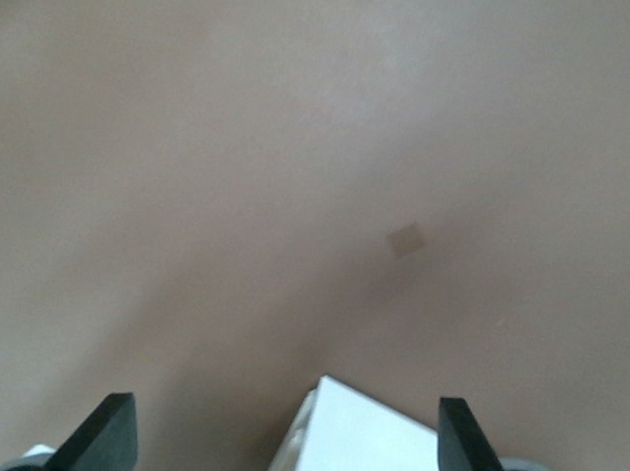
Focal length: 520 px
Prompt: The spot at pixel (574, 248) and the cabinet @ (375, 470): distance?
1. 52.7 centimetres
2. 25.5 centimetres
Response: 2. 25.5 centimetres

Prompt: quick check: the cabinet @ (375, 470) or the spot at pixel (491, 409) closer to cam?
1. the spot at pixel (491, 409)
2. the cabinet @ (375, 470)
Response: 2. the cabinet @ (375, 470)

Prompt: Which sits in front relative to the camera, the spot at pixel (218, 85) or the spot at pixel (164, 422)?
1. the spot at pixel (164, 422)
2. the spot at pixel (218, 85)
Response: 2. the spot at pixel (218, 85)

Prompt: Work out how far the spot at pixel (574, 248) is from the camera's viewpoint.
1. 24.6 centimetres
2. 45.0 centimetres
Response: 2. 45.0 centimetres

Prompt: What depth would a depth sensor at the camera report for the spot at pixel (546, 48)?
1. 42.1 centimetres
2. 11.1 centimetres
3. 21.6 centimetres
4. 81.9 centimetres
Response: 1. 42.1 centimetres

